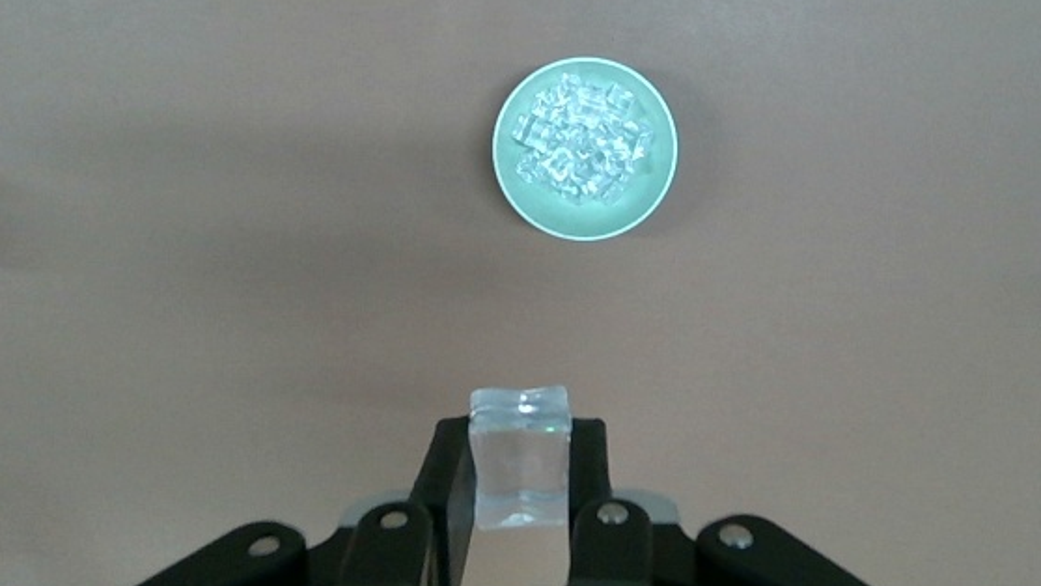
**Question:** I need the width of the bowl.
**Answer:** 13.7 centimeters

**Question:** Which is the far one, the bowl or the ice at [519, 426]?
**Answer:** The bowl

